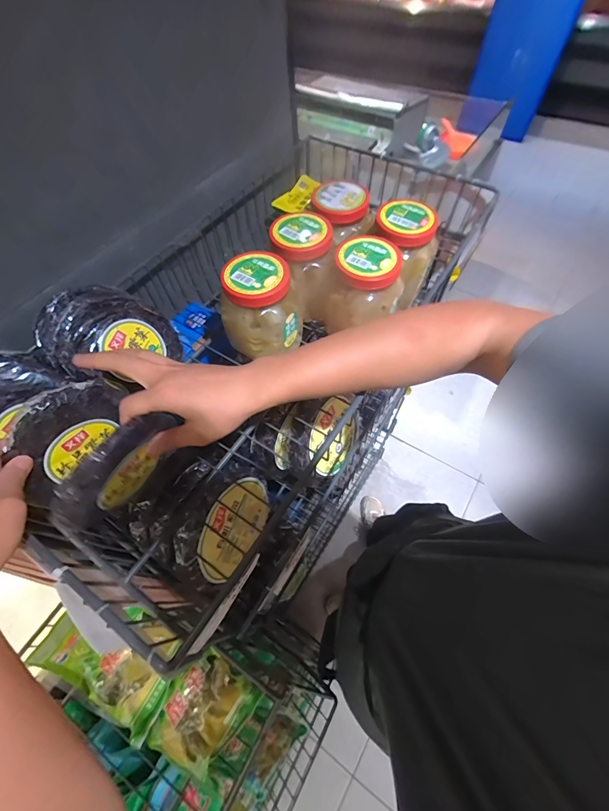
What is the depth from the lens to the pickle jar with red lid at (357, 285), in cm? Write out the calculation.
Edge pixels: (360, 235), (360, 325)
Real size across the view ≈ 13.1 cm
Size in pixels = 325 − 235 = 90 px
Focal length ≈ 340 px
Distance from the camera = focal length × real size ÷ size in pixels = 340 × 13.1 ÷ 90 = 49.5 cm
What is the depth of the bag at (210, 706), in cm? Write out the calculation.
Edge pixels: (233, 668), (167, 758)
Real size across the view ≈ 16.0 cm
Size in pixels = √((233 − 167)² + (758 − 668)²) = 112 px
Distance from the camera = focal length × real size ÷ size in pixels = 340 × 16.0 ÷ 112 = 48.6 cm
